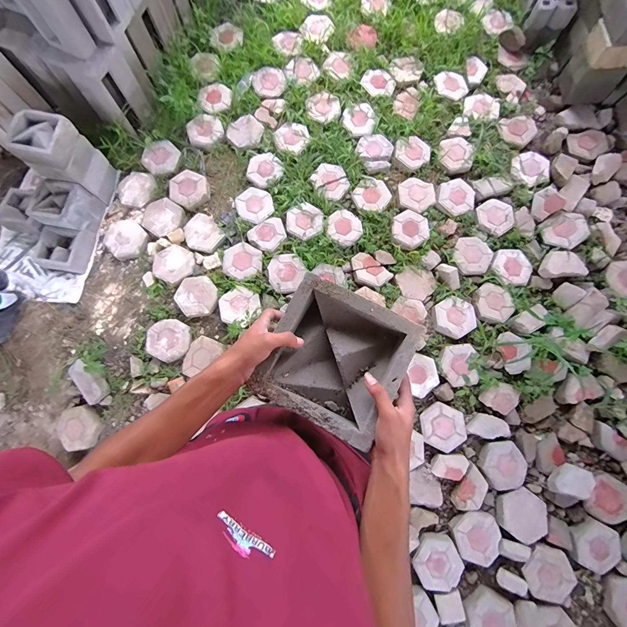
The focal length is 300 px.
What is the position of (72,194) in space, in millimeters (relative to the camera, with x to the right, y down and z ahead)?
(-1141, -563, 1444)

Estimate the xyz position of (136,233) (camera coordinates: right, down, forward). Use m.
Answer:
(-0.911, -0.415, 1.572)

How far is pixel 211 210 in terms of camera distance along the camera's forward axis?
1.661 m

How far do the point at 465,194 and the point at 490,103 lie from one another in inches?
23.28

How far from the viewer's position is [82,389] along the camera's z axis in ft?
4.761

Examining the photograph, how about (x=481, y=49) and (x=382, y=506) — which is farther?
(x=481, y=49)

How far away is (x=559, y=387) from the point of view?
145.6 cm

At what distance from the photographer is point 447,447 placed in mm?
1389

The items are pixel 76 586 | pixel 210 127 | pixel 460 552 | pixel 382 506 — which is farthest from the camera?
pixel 210 127

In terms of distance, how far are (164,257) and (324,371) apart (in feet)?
4.476

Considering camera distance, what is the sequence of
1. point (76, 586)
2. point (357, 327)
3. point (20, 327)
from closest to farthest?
point (76, 586) < point (357, 327) < point (20, 327)

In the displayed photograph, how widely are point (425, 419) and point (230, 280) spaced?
3.810ft

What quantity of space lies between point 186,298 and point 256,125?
106.6 cm

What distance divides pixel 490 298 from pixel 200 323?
146.2 centimetres

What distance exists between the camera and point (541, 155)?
165.4 centimetres

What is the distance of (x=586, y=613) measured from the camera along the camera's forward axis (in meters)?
1.341

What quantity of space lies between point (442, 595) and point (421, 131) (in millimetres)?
2287

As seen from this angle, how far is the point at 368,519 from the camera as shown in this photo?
397mm

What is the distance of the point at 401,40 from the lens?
1.822m

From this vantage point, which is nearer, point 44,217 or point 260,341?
point 260,341

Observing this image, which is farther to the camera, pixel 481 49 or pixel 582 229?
pixel 481 49

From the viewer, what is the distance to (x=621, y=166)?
1.588 m

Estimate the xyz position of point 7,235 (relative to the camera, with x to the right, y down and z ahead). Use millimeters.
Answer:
(-1578, -402, 1571)
